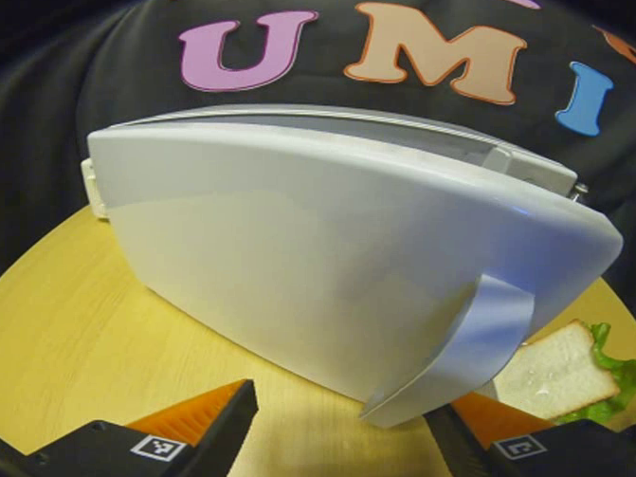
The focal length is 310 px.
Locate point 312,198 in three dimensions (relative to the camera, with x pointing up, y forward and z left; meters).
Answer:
(0.016, 0.107, 0.002)

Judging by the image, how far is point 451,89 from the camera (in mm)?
509

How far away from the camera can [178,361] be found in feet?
0.80

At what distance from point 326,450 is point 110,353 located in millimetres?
239

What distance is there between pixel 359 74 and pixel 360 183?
57.7 centimetres

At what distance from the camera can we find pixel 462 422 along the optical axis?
0.283 feet

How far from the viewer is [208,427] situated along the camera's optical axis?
0.283ft

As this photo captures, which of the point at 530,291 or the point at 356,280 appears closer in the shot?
the point at 530,291

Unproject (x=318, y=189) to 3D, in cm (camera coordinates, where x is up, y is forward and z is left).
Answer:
(1.9, 10.3, 0.0)

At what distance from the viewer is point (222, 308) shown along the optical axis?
0.21 meters

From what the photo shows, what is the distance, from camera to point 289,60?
0.52 m

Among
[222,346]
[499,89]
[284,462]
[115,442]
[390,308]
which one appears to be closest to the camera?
[115,442]

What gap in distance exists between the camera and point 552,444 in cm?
5.0

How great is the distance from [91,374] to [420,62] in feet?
2.48

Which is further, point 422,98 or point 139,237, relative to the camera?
point 422,98

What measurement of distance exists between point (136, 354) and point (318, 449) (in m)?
0.20

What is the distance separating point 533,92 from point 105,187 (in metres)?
0.71

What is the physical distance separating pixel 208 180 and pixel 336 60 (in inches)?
21.76

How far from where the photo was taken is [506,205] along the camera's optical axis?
2.82 inches

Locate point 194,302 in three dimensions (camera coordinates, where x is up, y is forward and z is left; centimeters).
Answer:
(-5.7, 23.4, 10.4)

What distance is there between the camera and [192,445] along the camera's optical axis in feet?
0.23

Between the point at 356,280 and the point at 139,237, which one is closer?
the point at 356,280

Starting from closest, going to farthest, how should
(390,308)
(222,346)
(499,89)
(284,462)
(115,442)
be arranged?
(115,442)
(390,308)
(284,462)
(222,346)
(499,89)
